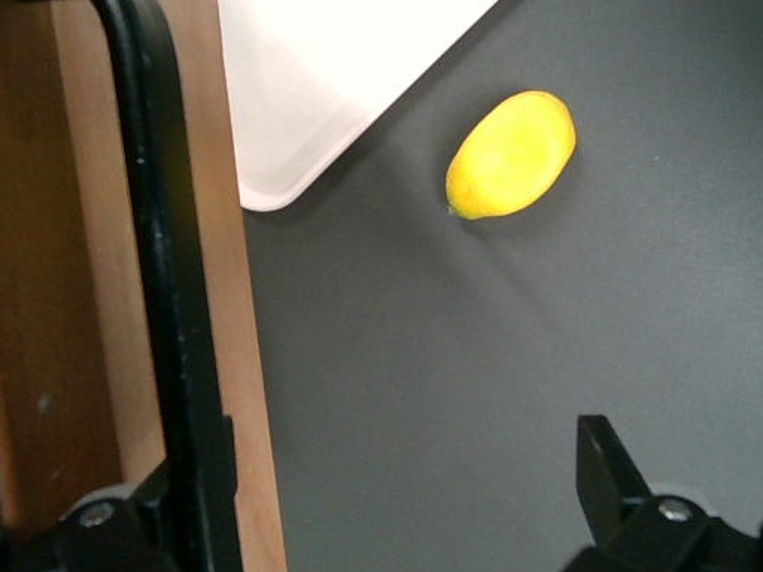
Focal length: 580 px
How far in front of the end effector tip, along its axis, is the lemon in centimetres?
17.1
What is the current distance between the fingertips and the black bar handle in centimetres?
7.9
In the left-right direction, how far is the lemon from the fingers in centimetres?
right: 5.0
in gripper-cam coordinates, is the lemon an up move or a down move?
up
